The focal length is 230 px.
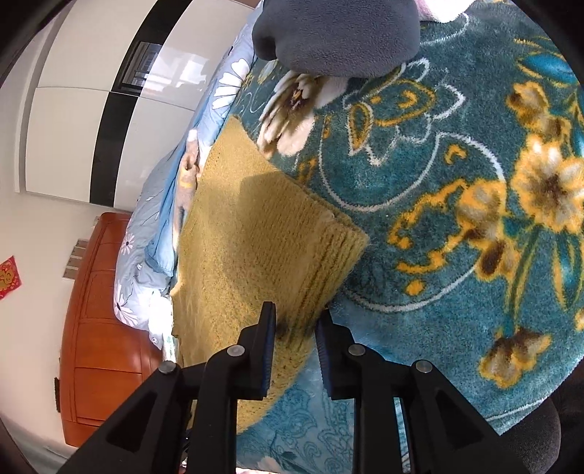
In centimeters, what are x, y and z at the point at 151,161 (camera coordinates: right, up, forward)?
(-119.9, 76.8, 153.3)

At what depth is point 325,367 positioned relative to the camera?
76 millimetres

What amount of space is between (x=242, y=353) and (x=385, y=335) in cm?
6.5

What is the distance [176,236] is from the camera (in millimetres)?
612

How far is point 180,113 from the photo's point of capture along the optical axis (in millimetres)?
1387

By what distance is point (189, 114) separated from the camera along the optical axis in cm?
142.7

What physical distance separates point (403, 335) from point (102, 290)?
145.1cm

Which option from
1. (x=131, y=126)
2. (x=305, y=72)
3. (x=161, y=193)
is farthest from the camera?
(x=131, y=126)

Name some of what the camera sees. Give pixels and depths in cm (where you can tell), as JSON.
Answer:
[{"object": "orange wooden dresser", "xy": [99, 346]}, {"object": "white wardrobe", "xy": [73, 120]}, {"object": "teal floral blanket", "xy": [456, 153], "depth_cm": 7.2}]

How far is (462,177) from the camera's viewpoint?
0.070 m

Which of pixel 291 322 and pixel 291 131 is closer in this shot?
pixel 291 322

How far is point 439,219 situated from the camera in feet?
0.261

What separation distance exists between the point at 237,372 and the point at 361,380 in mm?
43

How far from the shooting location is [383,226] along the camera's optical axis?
0.103m

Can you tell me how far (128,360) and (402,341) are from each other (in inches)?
46.94

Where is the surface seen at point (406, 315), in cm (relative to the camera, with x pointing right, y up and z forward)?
(5.1, -2.9, 8.8)

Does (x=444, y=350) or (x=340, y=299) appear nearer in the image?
(x=444, y=350)

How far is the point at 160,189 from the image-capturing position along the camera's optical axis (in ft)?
3.761
